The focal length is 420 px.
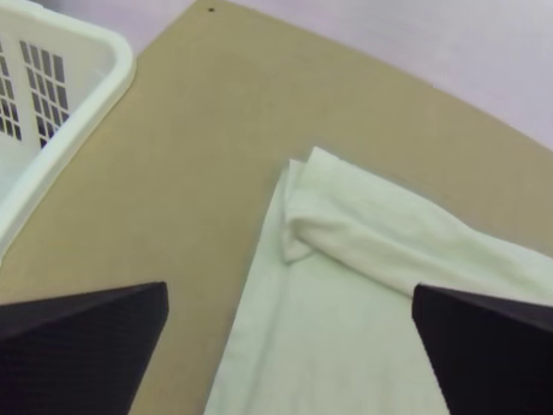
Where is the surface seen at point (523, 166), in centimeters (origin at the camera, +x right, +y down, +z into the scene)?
(26.3, -4.1, 38.5)

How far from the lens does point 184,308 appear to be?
255 mm

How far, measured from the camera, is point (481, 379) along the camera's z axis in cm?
7.3

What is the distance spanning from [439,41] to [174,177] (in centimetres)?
39.3

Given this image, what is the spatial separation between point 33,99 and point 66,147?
0.243 meters

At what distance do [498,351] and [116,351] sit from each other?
77mm

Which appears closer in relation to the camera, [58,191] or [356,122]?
[58,191]

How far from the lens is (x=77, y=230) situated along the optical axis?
265 mm

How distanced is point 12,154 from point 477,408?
0.646 meters

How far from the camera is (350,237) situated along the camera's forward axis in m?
0.302

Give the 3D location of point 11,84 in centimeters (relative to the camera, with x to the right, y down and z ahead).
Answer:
(-34.8, -15.6, 44.5)

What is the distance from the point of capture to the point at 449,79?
52.2cm

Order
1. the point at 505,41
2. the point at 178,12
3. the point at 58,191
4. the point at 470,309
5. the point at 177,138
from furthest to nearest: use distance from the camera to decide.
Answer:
the point at 178,12, the point at 505,41, the point at 177,138, the point at 58,191, the point at 470,309

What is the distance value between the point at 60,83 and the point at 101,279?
268mm

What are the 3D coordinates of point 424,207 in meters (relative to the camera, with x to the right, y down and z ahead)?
(0.123, 0.001, 0.331)

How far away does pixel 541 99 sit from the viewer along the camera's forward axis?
1.560 ft

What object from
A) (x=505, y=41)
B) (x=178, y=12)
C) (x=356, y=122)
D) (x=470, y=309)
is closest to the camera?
(x=470, y=309)

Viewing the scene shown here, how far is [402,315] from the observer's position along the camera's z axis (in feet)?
0.914

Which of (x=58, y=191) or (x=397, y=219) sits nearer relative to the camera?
(x=58, y=191)

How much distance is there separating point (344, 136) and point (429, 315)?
27.1 cm

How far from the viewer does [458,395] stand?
8.2 centimetres

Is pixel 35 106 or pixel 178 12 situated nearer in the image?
pixel 35 106

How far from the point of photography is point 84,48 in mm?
355
